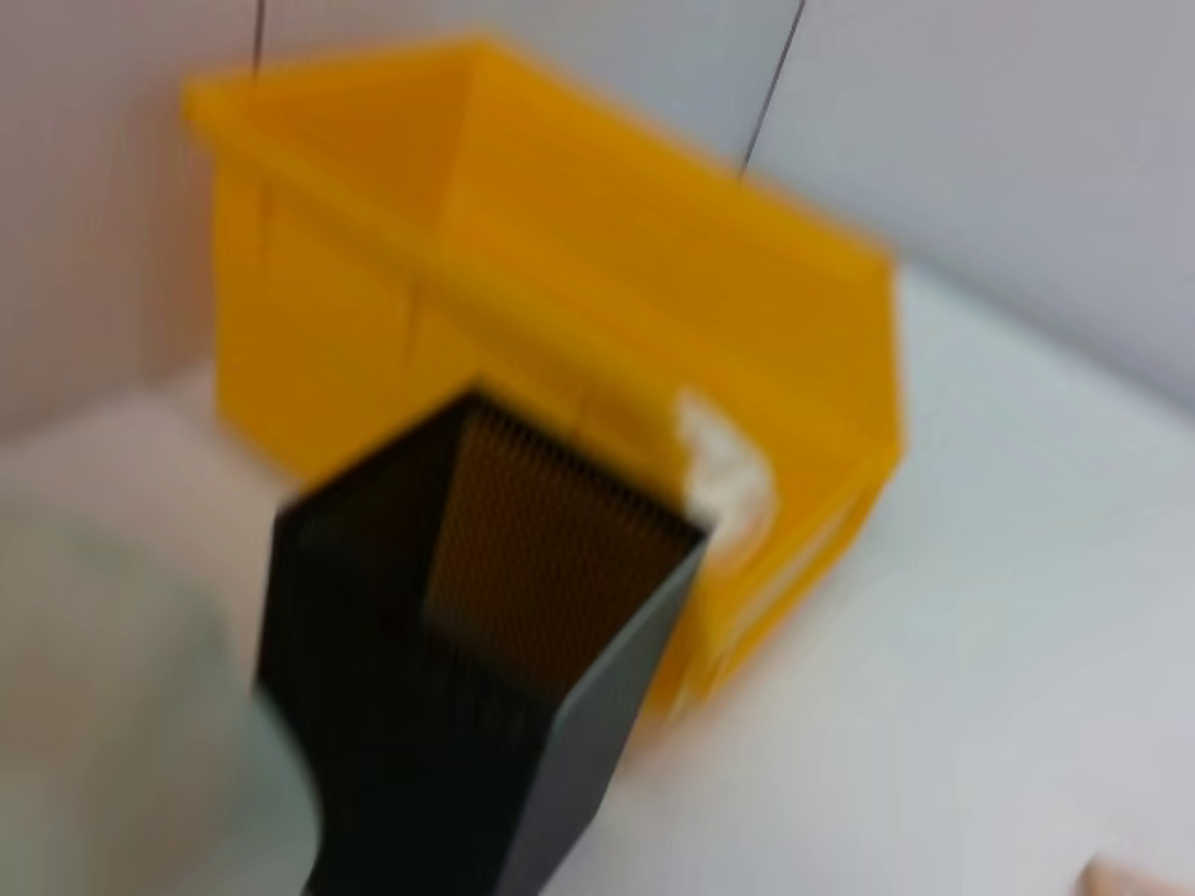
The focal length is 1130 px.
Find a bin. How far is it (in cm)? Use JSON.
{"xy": [417, 275], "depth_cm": 31.6}
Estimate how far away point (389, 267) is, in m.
0.320
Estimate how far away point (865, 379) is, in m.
0.396
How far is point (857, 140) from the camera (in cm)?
67.5
